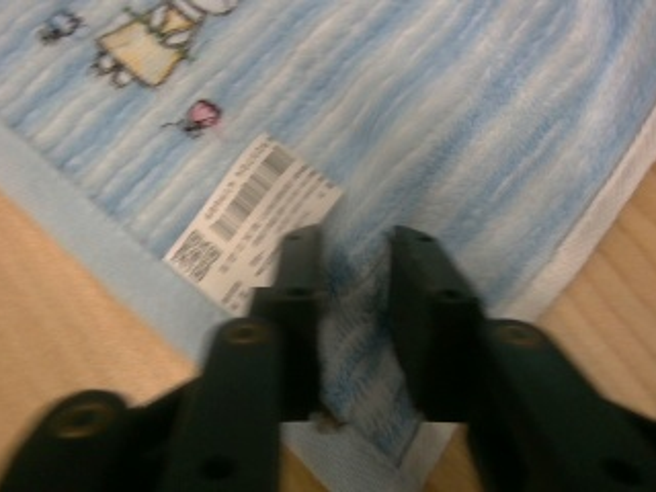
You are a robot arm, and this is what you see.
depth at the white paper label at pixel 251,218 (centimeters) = 11
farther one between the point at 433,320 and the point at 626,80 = point at 626,80
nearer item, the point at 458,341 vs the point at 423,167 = point at 458,341
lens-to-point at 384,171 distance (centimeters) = 10
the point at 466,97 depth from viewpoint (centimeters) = 12
